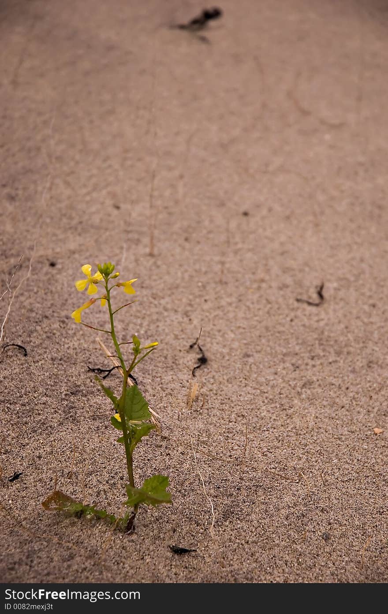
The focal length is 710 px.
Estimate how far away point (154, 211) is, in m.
0.735
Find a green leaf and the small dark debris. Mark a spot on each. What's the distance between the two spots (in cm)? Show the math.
Green leaf: at (74, 507), depth ≈ 47.7 cm
Small dark debris: at (109, 371), depth ≈ 57.5 cm
Offset in the image plane ≈ 8.3 cm
Depth offset = 57.5 - 47.7 = 9.8 cm
Straight-line distance = √(offset in the image plane² + depth offset²) = √(8.3² + 9.8²) = 12.8 cm
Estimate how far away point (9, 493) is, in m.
0.490
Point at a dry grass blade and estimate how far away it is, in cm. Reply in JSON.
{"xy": [203, 487], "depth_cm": 50.9}
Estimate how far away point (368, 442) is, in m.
0.551
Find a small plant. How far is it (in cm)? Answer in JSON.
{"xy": [121, 404], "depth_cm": 44.2}
